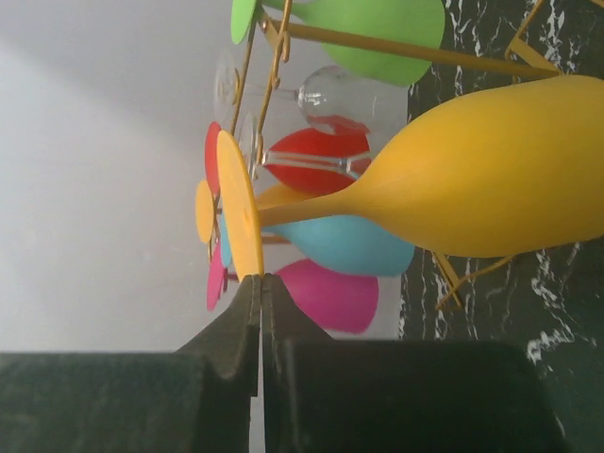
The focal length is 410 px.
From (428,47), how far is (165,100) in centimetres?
42.1

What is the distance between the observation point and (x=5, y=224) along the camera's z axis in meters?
0.543

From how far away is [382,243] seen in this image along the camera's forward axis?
0.373 metres

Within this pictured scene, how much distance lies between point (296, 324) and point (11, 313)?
620mm

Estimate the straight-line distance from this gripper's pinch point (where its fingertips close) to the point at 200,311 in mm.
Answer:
527

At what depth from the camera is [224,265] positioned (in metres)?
0.372

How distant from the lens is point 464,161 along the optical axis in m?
0.164

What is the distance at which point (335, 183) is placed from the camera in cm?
45.3

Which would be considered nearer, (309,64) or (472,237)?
(472,237)

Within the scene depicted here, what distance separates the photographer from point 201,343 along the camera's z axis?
0.083 m

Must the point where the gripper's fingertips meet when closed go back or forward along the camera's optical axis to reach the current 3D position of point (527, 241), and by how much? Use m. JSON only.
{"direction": "forward", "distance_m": 0.031}

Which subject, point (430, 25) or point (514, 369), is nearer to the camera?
point (514, 369)

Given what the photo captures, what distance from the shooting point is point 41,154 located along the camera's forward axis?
22.04 inches

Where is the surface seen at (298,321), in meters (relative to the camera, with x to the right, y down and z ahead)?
(-0.001, 0.022, 0.096)

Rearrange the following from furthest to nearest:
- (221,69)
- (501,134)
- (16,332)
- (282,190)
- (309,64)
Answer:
(309,64) → (16,332) → (282,190) → (221,69) → (501,134)

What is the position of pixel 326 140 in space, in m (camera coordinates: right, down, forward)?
(0.025, -0.093, 0.445)

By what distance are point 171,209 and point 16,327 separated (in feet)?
0.908

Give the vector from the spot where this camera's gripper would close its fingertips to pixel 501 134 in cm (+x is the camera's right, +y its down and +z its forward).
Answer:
(9.2, -5.6, 1.7)

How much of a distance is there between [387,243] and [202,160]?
0.375m

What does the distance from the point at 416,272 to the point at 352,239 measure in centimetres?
32.5

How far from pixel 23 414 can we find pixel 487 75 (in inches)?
24.07

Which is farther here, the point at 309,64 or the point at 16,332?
the point at 309,64

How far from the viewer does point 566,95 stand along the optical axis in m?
0.176

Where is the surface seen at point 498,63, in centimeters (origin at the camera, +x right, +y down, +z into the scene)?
(17.2, -14.3, 37.3)

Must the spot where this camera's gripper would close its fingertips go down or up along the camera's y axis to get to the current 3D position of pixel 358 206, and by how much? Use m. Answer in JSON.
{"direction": "up", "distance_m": 0.029}

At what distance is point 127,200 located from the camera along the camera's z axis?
602mm

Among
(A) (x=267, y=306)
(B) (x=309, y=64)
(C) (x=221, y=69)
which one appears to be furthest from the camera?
(B) (x=309, y=64)
